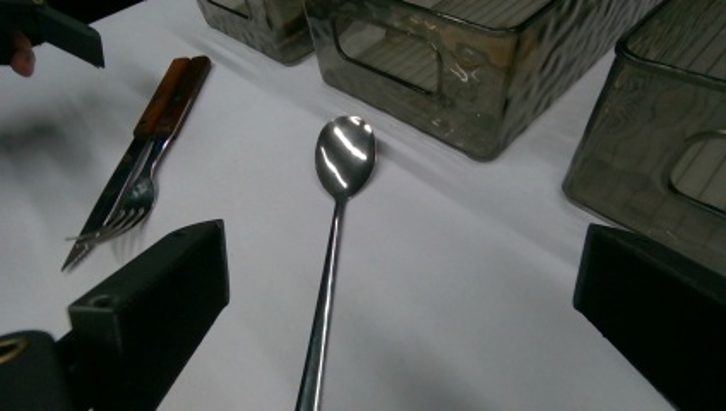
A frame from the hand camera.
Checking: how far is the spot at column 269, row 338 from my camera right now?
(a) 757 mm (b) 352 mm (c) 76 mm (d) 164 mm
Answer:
d
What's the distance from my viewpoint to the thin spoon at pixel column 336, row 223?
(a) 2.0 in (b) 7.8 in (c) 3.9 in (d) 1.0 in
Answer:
b
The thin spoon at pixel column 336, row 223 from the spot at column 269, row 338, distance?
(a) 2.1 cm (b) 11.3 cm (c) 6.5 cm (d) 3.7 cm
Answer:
c
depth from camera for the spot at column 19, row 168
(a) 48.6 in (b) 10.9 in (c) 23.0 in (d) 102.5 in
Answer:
b
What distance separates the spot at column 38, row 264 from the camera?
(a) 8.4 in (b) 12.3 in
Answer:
a
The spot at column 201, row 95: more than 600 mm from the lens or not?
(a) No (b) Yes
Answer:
a
